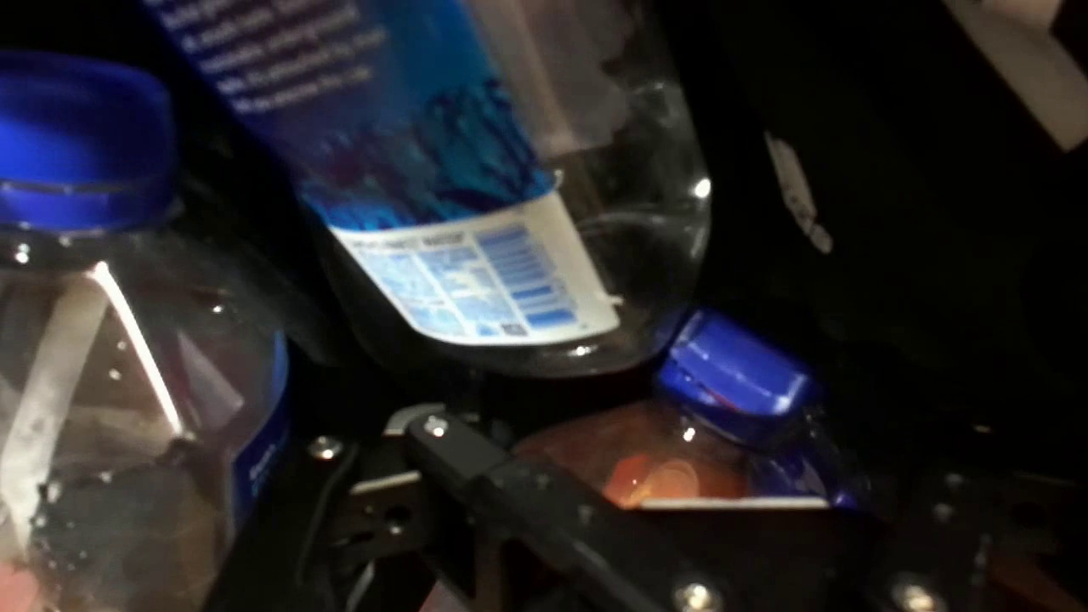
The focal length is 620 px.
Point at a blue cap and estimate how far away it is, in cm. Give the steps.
Location: (76, 140)
Edges: (90, 59), (90, 235)
Size in pixels = 235 − 59 = 176 px
Actual size ≈ 2.7 cm
Depth = focal length × actual size / size in pixels = 620 × 2.7 / 176 = 9.5 cm
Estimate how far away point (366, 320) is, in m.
0.14
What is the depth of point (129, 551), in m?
0.11
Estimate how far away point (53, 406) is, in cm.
9.9
